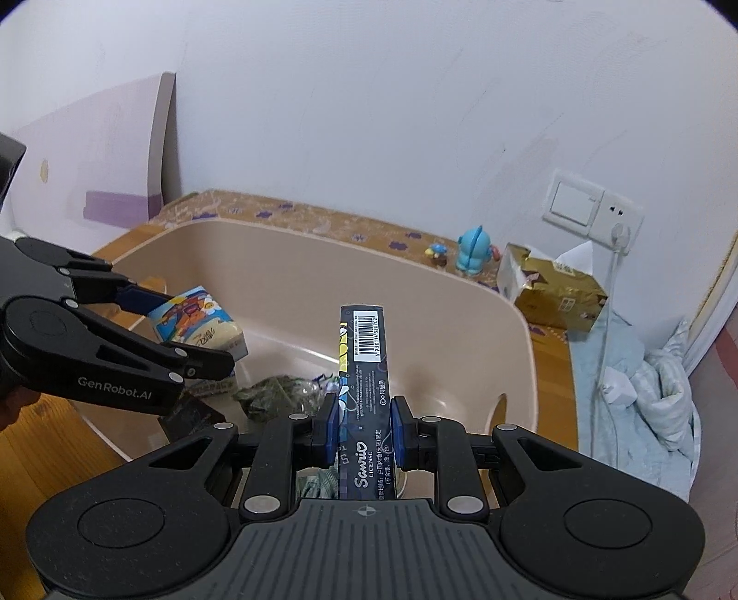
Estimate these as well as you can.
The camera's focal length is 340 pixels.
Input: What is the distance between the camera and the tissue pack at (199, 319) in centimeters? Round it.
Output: 20
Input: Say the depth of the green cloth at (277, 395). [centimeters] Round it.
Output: 26
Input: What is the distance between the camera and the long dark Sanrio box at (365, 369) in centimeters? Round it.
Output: 14
